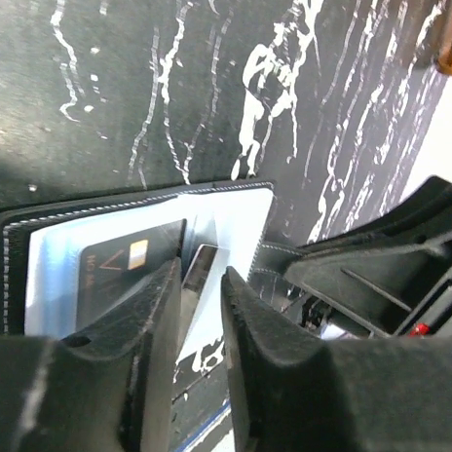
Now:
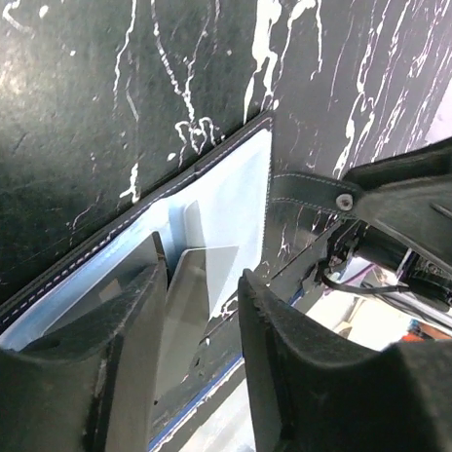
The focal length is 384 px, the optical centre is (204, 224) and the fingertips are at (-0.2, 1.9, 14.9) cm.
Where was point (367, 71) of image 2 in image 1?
[336, 157]
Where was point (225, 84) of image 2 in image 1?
[216, 163]
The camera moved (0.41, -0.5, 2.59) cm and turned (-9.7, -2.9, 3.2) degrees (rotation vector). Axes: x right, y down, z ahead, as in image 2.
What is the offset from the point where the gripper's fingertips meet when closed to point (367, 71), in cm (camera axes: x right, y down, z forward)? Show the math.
In image 1: (336, 157)
Lens distortion: small
Without the rotation = (336, 157) rotated by (9.7, 2.9, -3.2) degrees = (359, 77)
Disparity in x = 359 - 367 = -8 px, too small to triangulate
Depth ≈ 26.5 cm
Right of the camera ≈ 11.4 cm
Down from the camera ≈ -10.7 cm
Offset = (right, down, depth) - fingertips = (11.4, -10.7, 26.5) - (-0.2, 1.9, 14.9) = (11.6, -12.6, 11.6) cm
Is that point where the fingertips would close? no
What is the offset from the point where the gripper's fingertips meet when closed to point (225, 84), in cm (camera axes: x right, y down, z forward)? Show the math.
In image 1: (216, 163)
Lens distortion: small
Without the rotation = (216, 163) rotated by (9.7, 2.9, -3.2) degrees = (231, 92)
Disparity in y = 92 - 84 = 8 px, too small to triangulate
Depth ≈ 14.8 cm
Right of the camera = (x - centre x) * depth / focal length = (225 - 204) * 14.8 / 384 = 0.8 cm
Down from the camera = (y - centre y) * depth / focal length = (84 - 224) * 14.8 / 384 = -5.4 cm
Offset = (right, down, depth) - fingertips = (0.8, -5.4, 14.8) - (-0.2, 1.9, 14.9) = (1.0, -7.3, -0.1) cm
Is that point where the fingertips would close? no
